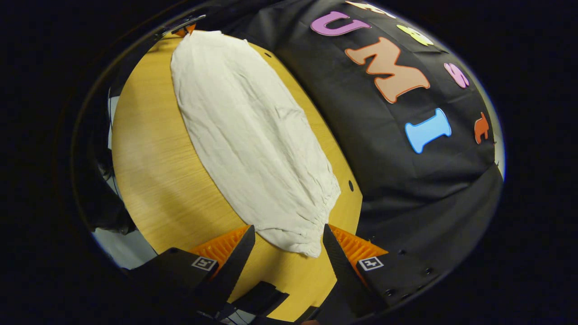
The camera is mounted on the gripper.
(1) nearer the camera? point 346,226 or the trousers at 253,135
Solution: trousers at 253,135
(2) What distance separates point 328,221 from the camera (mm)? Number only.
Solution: 335
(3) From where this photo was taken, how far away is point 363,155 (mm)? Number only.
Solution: 655
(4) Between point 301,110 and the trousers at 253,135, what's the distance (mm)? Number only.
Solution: 321
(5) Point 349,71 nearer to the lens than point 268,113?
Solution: No.
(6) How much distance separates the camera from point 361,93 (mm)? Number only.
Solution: 545
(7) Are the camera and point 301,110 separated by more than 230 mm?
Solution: Yes.
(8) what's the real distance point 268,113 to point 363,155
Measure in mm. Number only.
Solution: 570
